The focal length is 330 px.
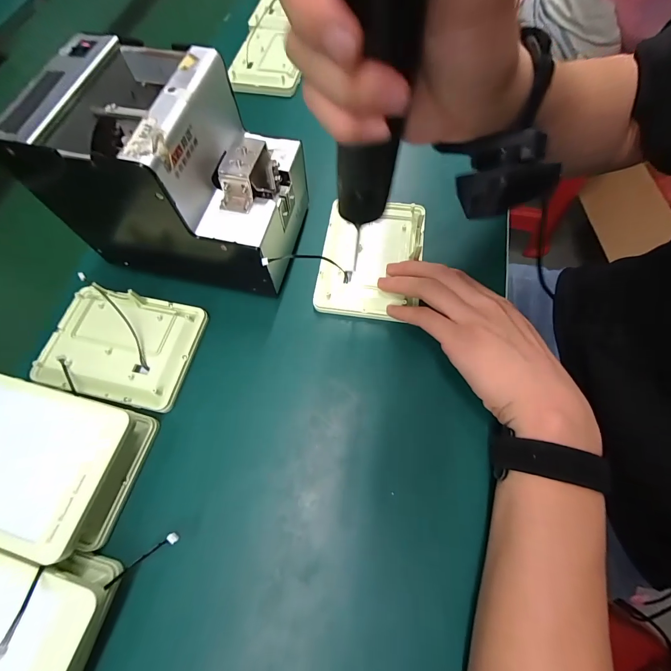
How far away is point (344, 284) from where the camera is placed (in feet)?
1.040

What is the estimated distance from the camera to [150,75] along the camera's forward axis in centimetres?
27.0

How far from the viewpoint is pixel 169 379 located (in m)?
0.287

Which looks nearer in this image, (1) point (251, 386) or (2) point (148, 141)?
(2) point (148, 141)

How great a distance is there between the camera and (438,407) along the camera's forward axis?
0.283 meters

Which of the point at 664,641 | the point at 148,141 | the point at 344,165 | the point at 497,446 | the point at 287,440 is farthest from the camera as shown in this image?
the point at 664,641

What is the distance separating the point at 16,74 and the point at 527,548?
3.003ft

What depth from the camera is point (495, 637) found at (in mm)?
194

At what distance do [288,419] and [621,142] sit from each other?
37.8 centimetres

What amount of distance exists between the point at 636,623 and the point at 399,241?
2.044 ft

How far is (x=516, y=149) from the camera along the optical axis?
0.620 ft

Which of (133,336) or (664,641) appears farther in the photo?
(664,641)

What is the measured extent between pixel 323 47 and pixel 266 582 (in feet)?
1.005

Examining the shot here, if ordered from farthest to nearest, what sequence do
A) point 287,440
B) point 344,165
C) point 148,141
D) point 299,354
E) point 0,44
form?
point 0,44 → point 299,354 → point 287,440 → point 148,141 → point 344,165

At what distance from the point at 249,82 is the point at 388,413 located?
47.1 cm

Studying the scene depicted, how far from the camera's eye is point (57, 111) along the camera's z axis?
0.221 metres

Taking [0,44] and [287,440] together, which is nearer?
[287,440]

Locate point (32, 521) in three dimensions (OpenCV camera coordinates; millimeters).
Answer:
(-201, 124, 220)

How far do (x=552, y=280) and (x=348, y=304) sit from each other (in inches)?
14.16

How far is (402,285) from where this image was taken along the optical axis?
0.949 ft

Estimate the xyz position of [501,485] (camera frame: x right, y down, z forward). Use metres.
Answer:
(0.111, 0.100, 0.223)

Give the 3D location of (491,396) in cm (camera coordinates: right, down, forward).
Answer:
(11.3, 4.4, 24.0)

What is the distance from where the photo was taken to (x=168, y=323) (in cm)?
30.7
